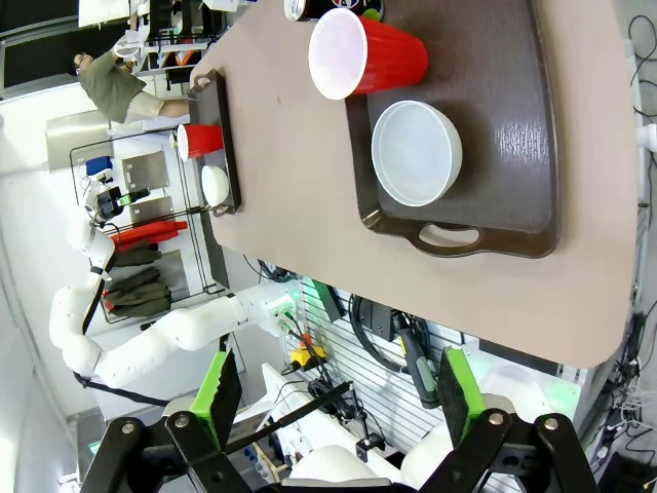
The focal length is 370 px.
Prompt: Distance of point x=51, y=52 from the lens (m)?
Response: roughly 2.794 m

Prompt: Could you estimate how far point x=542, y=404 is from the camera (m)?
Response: roughly 0.504 m

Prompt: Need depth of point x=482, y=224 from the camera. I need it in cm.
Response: roughly 39.0 cm

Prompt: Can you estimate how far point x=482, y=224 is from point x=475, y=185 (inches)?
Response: roughly 1.7 in

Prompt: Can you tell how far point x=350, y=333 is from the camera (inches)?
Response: roughly 38.0 in

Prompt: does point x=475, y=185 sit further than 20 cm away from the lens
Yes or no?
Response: yes

